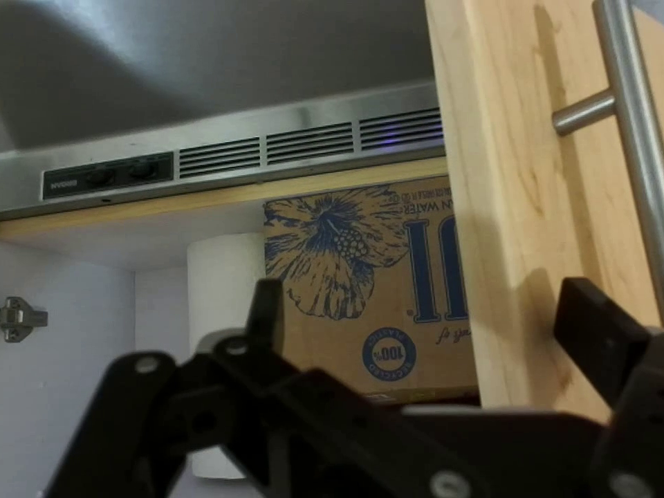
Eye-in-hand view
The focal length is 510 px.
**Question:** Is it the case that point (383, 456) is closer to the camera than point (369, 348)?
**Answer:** Yes

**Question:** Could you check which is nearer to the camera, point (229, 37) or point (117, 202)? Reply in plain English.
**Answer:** The closer one is point (229, 37).

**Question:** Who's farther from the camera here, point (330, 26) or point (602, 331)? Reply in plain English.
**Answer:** Point (330, 26), it's more distant.

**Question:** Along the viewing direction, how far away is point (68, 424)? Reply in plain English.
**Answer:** It's roughly 61.0 cm from the lens.

